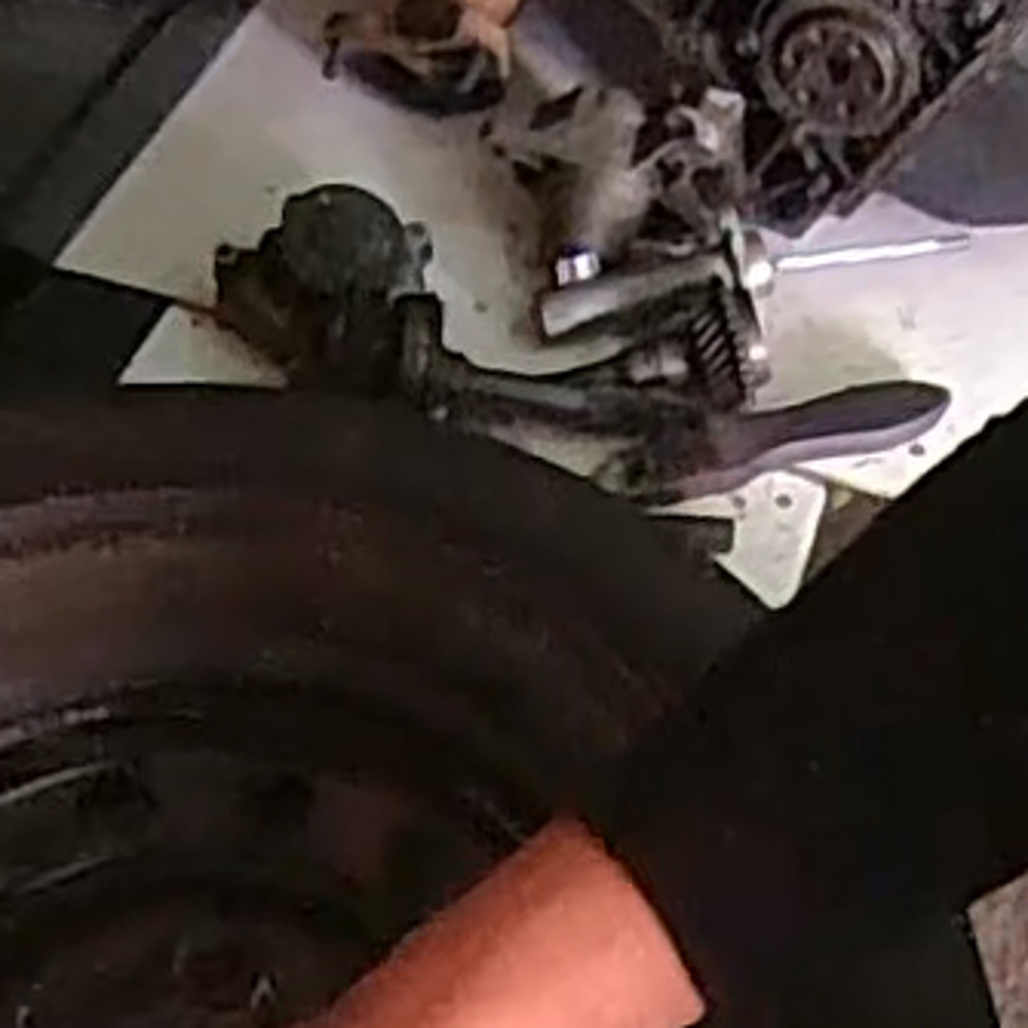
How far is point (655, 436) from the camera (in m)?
0.901
